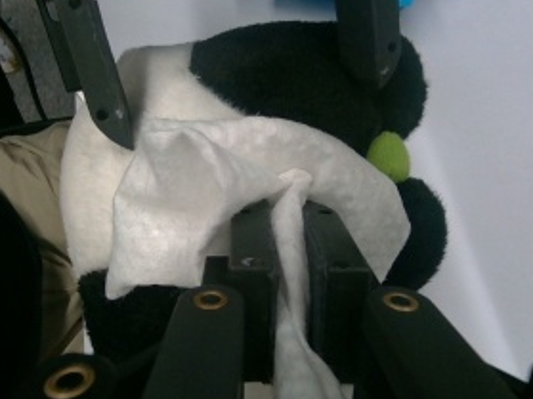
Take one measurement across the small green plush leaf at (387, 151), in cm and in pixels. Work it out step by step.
Real size ≈ 1.3 cm
Opposite edges: (374, 140), (409, 170)
Size in the image = √((409 − 374)² + (170 − 140)²) = 46 px
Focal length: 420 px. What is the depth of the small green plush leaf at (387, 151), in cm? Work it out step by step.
Depth = focal length × real size ÷ size in the image = 420 × 1.3 ÷ 46 = 11.9 cm
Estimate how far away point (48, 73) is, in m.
1.174
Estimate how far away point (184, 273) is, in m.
0.097
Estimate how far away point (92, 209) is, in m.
0.138
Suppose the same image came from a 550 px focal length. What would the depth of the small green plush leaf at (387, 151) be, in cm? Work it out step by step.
Depth = focal length × real size ÷ size in the image = 550 × 1.3 ÷ 46 = 15.5 cm
